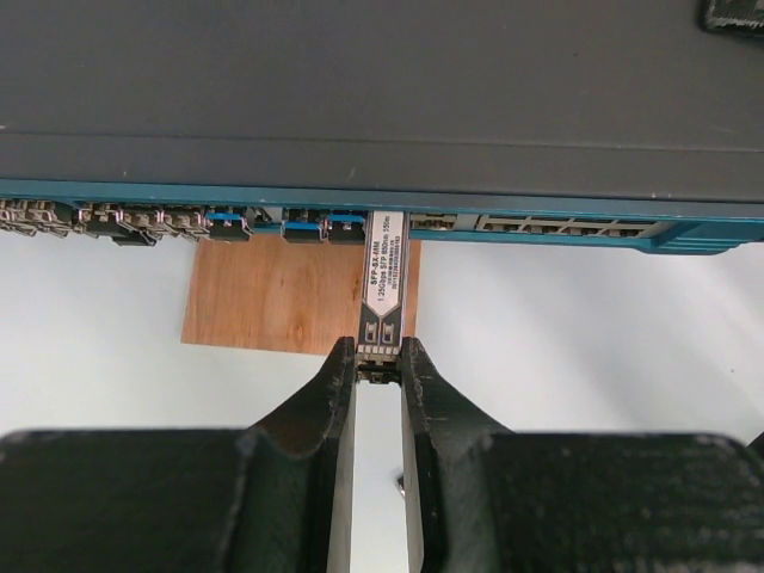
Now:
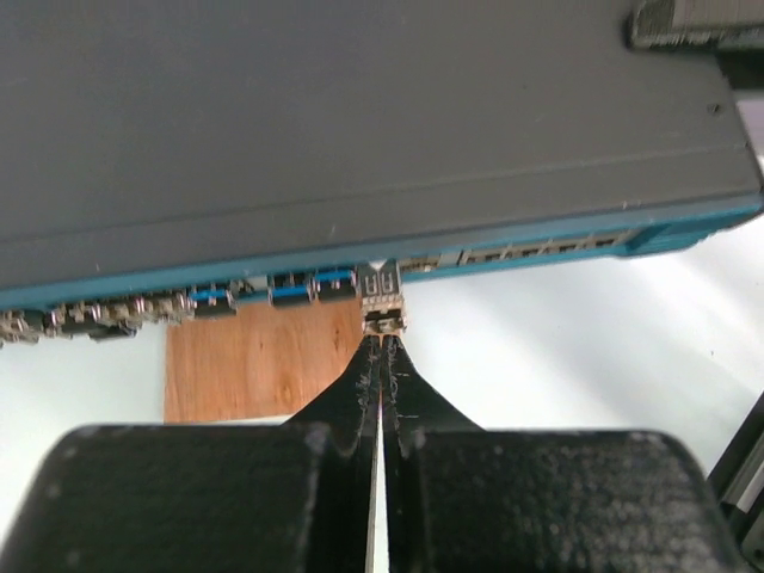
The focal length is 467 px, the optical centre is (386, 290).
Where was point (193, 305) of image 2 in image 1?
[209, 224]
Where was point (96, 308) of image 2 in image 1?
[119, 212]
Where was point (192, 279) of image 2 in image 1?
[211, 199]
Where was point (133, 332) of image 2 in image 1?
[153, 241]
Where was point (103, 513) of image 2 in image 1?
on the gripper
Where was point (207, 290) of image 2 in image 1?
[224, 212]
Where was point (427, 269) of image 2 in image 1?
[443, 228]
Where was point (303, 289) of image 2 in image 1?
[315, 226]
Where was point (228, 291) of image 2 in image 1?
[243, 217]
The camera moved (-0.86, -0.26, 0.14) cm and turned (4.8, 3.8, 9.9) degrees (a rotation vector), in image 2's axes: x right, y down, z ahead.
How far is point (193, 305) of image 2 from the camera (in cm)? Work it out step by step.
Same point in image 1: (209, 224)
Lens distortion: small
Without the rotation = (209, 224) rotated by (-4.8, -3.8, -9.9) degrees = (168, 297)
Disparity in x = 168 − 193 = -25 px
Pixels from centre = 168 − 386 = -218 px
Depth = (focal length × move right − pixels from centre × move ahead) / disparity = (467 × (-0.86) − (-218) × 0.14) / (-25) = (-401.62 − (-30.52)) / (-25) = -371.1 / (-25) = 14.8 cm
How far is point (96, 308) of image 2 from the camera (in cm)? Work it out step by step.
Same point in image 1: (119, 212)
Lens distortion: small
Without the rotation = (119, 212) rotated by (-4.8, -3.8, -9.9) degrees = (72, 300)
Disparity in x = 72 − 96 = -24 px
Pixels from centre = 72 − 386 = -314 px
Depth = (focal length × move right − pixels from centre × move ahead) / disparity = (467 × (-0.86) − (-314) × 0.14) / (-24) = (-401.62 − (-43.96)) / (-24) = -357.66 / (-24) = 14.9 cm
